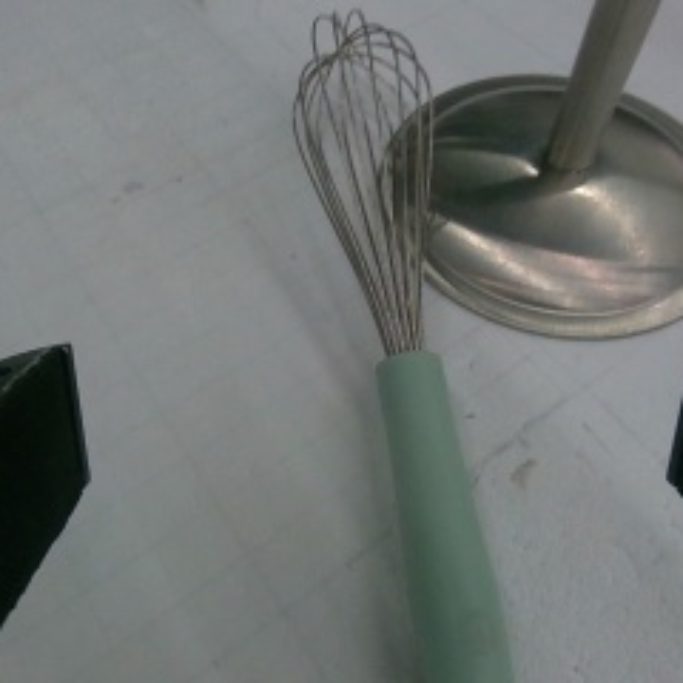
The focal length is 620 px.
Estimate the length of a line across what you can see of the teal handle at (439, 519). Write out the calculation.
Real size ≈ 2.1 cm
Endpoints: (399, 526), (472, 514)
Size in pixels = √((472 - 399)² + (526 - 514)²) = 74 px
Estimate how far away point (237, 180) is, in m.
0.273
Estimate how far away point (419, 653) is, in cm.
16.4
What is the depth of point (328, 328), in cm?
23.2
